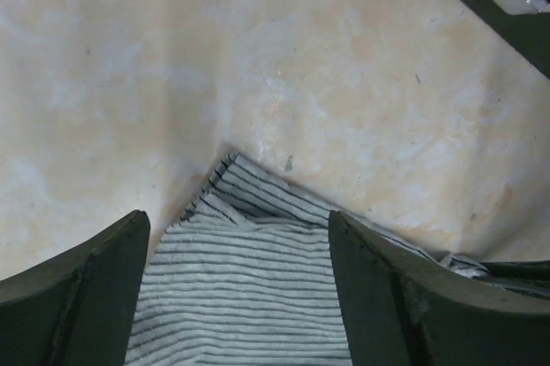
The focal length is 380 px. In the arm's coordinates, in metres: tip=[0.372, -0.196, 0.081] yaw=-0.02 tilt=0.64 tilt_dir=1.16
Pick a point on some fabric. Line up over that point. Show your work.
Fabric: at (237, 314)
Spot straight below the gripper: (205, 173)
Gap right in the image: about 0.019 m
Gap up in the image: about -0.098 m
Image right, in the arm's axes = (cos(yaw), sin(yaw)) = (cos(-0.02), sin(-0.02)) = (1.000, -0.020)
Image up, in the arm's axes = (-sin(yaw), cos(yaw)) = (0.020, 1.000)
Move = gap right * image right + gap up * image up = 0.019 * (1.000, -0.020) + (-0.098) * (0.020, 1.000) = (0.017, -0.098) m
Goal = tip + move = (0.372, -0.196) + (0.017, -0.098) = (0.389, -0.294) m
Length of the move = sqrt(0.017^2 + (-0.098)^2) = 0.099 m
Lined up before the move (within 0.02 m)? 0.099 >= 0.02, so no
